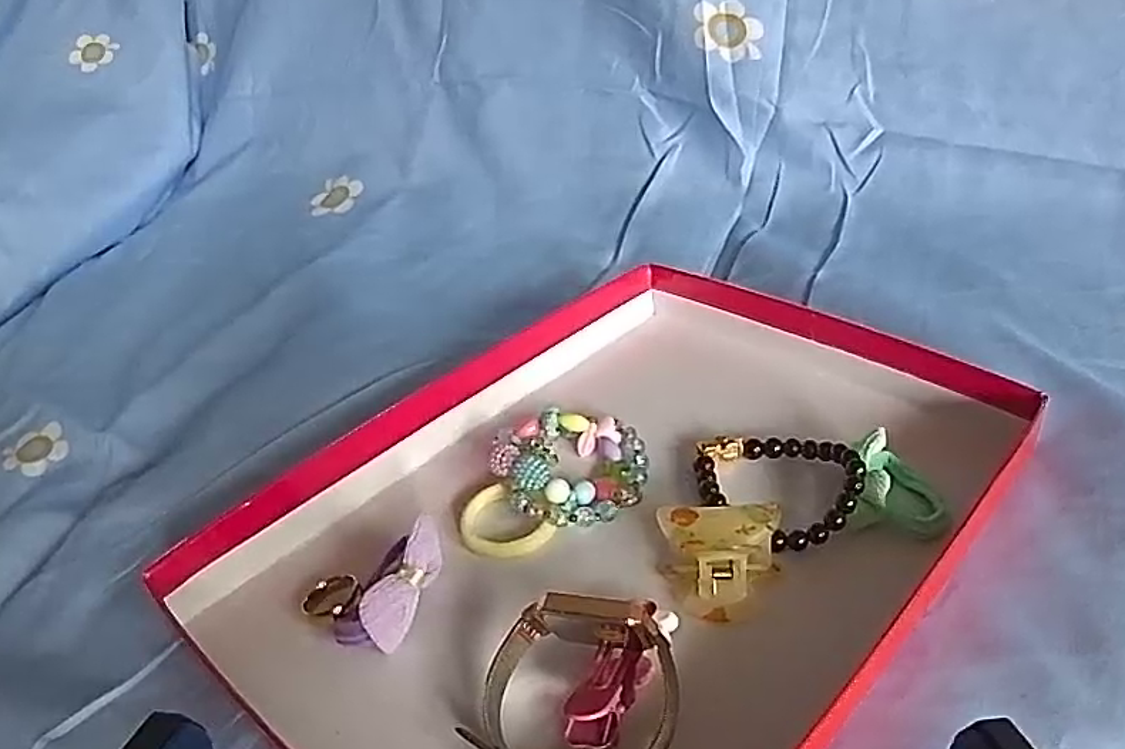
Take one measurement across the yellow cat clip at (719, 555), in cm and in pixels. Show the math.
Physical size ≈ 3.7 cm
Opposite edges: (718, 507), (722, 621)
Size in the image = √((722 - 718)² + (621 - 507)²) = 114 px
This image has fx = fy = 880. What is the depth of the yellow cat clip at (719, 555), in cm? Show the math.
Distance = focal length × physical size / size in the image = 880 × 3.7 / 114 = 28.6 cm
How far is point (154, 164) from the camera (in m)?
0.722
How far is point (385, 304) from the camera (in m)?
0.509
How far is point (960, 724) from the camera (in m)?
0.228
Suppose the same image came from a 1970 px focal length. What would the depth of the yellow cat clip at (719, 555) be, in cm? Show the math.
Distance = focal length × physical size / size in the image = 1970 × 3.7 / 114 = 63.9 cm
